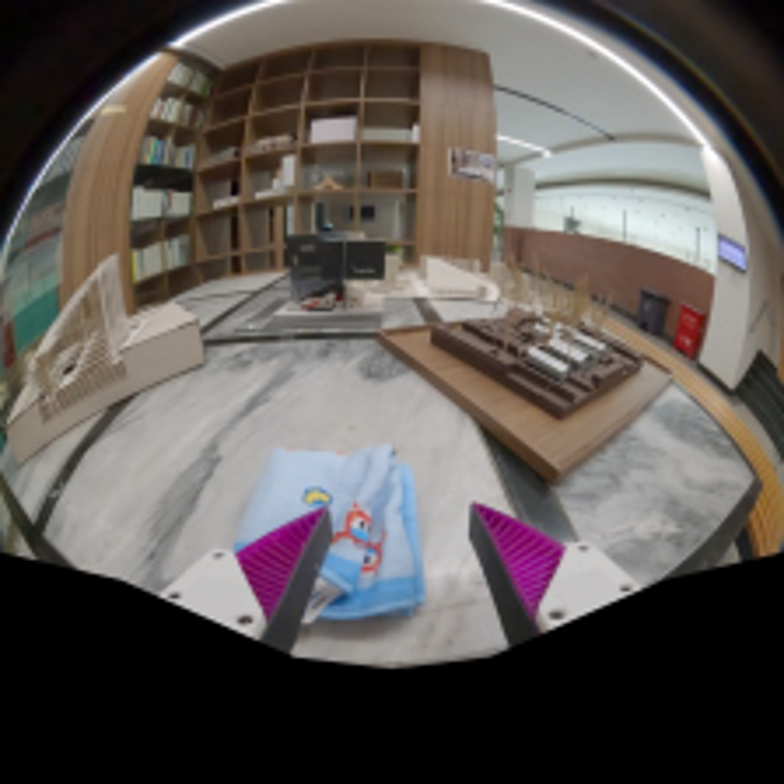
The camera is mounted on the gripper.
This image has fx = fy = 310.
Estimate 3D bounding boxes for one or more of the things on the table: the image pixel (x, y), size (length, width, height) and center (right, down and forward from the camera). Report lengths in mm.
1. blue folded towel: [369, 495]; [128, 123, 46]; [-43, 101, 199] mm

